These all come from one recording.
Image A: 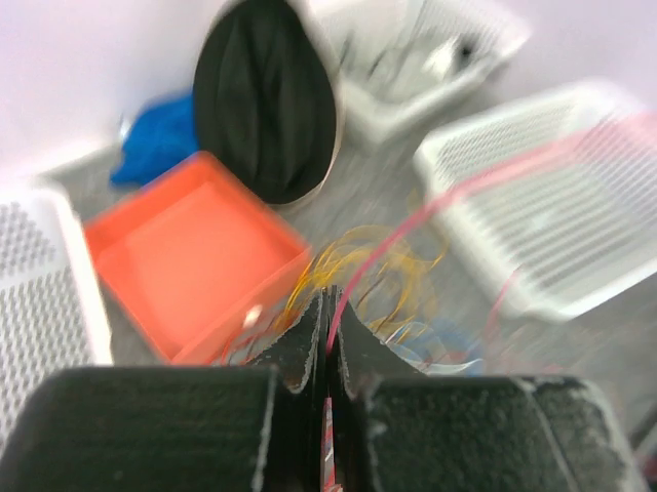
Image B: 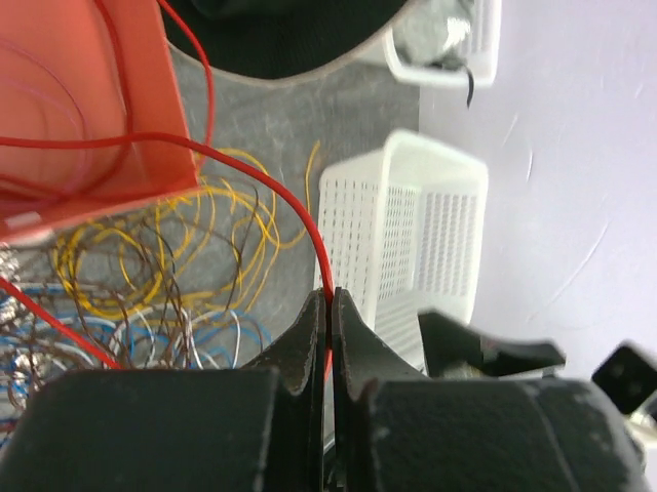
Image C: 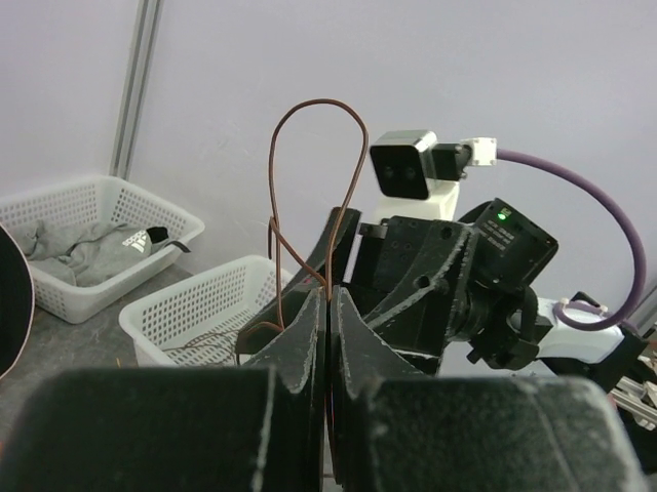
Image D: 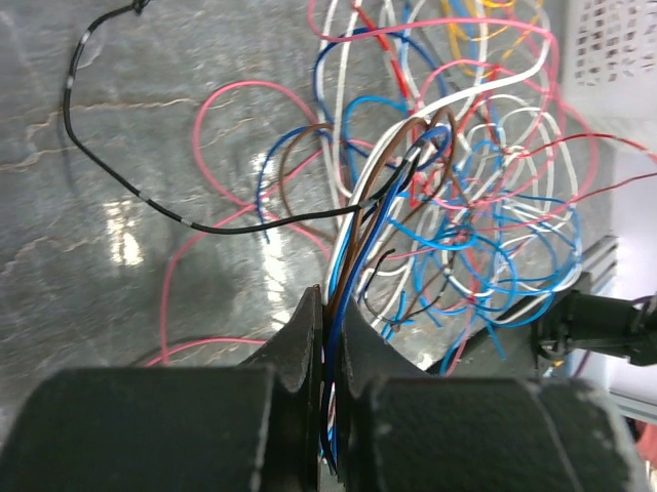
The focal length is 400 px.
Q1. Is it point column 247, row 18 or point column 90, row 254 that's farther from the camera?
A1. point column 247, row 18

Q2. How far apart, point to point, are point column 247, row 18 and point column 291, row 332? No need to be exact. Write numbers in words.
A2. one hundred twenty millimetres

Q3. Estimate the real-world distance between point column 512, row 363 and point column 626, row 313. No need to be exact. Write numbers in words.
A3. one hundred forty-one millimetres

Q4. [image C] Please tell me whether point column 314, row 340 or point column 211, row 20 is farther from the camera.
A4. point column 211, row 20

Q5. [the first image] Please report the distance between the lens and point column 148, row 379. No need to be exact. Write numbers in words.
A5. thirty-three millimetres

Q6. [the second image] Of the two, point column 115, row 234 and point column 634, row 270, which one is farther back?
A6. point column 634, row 270

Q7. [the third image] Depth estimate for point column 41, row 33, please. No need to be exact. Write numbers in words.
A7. six hundred twelve millimetres

